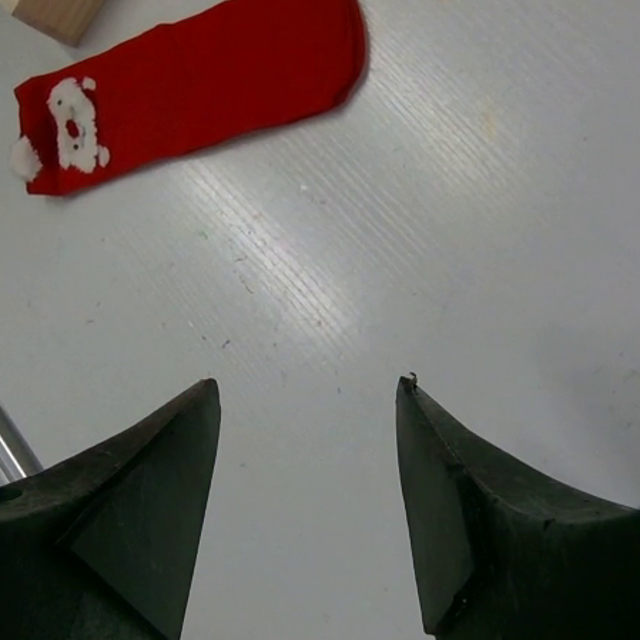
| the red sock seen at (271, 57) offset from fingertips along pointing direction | 0.234 m. |
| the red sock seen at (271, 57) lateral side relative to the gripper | Left. |
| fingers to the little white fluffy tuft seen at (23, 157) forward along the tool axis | 0.238 m. |
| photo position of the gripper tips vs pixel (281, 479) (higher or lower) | Higher. |
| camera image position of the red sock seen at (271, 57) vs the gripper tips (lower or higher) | Higher. |
